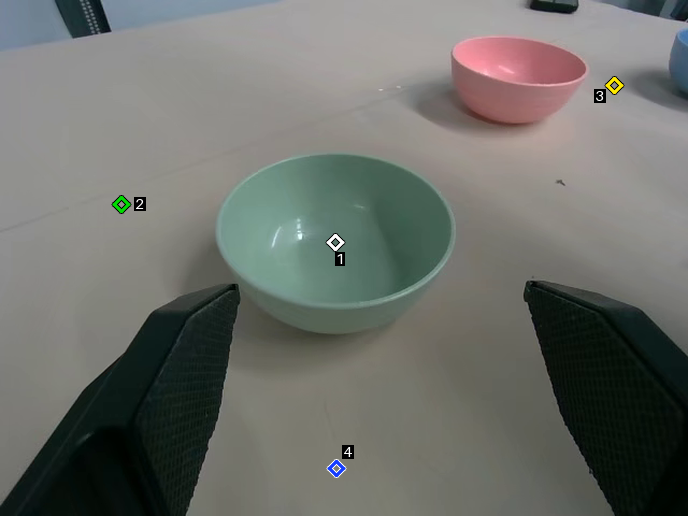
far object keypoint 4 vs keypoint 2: keypoint 2
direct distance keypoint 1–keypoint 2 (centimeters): 17.4
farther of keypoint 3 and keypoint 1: keypoint 3
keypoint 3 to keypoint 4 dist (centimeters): 53.2
